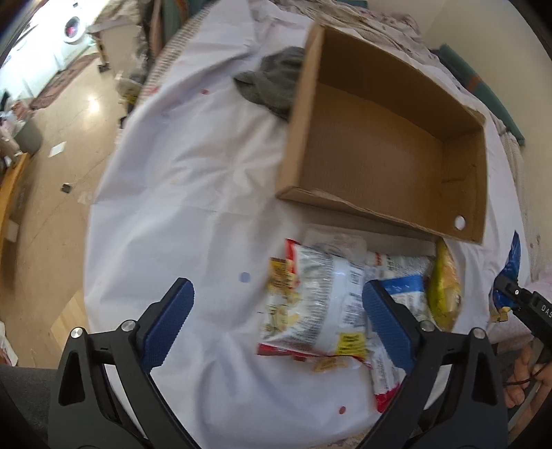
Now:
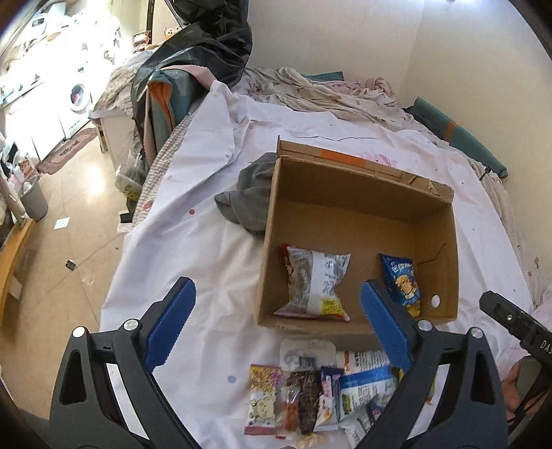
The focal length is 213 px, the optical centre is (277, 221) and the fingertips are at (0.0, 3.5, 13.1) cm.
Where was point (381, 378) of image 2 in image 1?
[415, 288]
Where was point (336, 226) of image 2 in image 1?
[372, 117]
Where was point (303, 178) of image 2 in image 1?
[344, 52]
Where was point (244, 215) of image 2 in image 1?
[269, 91]
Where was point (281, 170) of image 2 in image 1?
[322, 38]
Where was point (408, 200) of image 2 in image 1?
[444, 111]
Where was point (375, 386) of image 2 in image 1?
[410, 297]
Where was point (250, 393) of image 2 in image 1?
[267, 295]
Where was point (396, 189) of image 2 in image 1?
[437, 94]
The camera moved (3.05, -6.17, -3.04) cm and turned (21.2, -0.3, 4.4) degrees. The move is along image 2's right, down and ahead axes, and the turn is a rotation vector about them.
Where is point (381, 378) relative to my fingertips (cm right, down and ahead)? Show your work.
Same point in image 1: (415, 288)
Lens distortion: noticeable, but triangulation still works here
Corrected for the turn = (415, 288) rotated by (-21.2, 0.3, -4.4) degrees = (455, 377)
Disparity in x = 455 − 381 = 74 px
Pixels from centre = 455 − 277 = 178 px
Depth = (focal length × move right − pixels from centre × move ahead) / disparity = (213 × 3.05 − 178 × (-3.04)) / 74 = (649.65 − (-541.12)) / 74 = 1190.77 / 74 = 16.1 cm
Right of the camera ≈ 11.1 cm
Down from the camera ≈ 16.7 cm
From the fingertips = (right, down, depth) − fingertips = (11.1, 16.7, 16.1) − (0.0, 3.5, 13.1) = (11.1, 13.2, 3.0) cm
Would the fingertips close on that exact spot? no
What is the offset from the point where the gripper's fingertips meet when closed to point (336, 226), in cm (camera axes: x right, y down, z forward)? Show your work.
Same point in image 1: (372, 117)
Lens distortion: too large to triangulate
Depth by eye ≈ 32.2 cm
Right of the camera ≈ 9.2 cm
Down from the camera ≈ 0.7 cm
From the fingertips = (right, down, depth) − fingertips = (9.2, 0.7, 32.2) − (0.0, 3.5, 13.1) = (9.2, -2.8, 19.1) cm
Would the fingertips close on that exact spot? no
